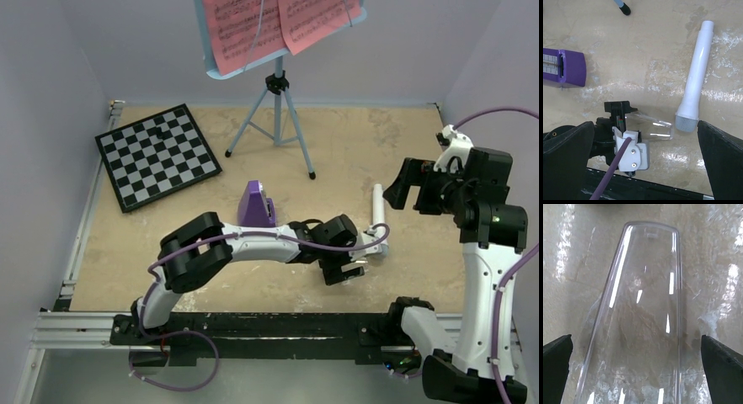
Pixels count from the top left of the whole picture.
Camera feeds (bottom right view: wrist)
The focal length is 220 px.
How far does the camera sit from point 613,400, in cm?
17.0 cm
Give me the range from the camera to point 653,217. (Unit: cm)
14.9 cm
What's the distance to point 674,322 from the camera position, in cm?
15.8 cm
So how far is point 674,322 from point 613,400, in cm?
7.6 cm
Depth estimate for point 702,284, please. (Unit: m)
0.154 m
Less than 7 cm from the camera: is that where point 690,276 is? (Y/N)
N
